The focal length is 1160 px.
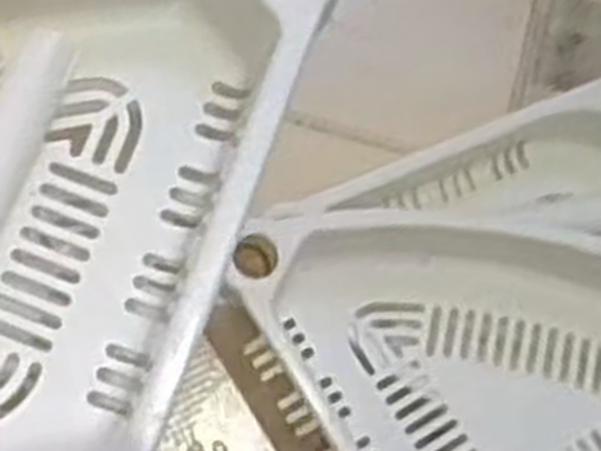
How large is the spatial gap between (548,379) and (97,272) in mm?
351

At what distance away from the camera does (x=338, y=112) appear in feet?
2.72

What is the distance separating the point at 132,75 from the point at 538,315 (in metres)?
0.36

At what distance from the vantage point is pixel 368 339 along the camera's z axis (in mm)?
706

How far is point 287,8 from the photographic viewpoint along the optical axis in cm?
43.9

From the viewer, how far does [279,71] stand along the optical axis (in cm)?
43.6

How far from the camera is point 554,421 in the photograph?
0.72 metres

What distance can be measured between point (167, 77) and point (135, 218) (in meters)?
0.06

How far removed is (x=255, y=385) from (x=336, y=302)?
79 millimetres

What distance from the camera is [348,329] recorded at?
705 mm

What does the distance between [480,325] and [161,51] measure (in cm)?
31.8

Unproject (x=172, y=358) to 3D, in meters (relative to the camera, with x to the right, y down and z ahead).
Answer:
(-0.046, 0.047, 0.411)

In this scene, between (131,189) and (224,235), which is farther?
(131,189)

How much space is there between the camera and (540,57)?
0.84 m

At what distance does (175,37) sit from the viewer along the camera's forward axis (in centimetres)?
48.5

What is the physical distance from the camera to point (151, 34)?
48.3 cm

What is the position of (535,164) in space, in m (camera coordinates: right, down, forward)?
(0.154, -0.041, 0.811)

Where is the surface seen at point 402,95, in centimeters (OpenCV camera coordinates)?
(6.9, -9.1, 83.4)

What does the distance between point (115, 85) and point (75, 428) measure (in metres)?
0.14
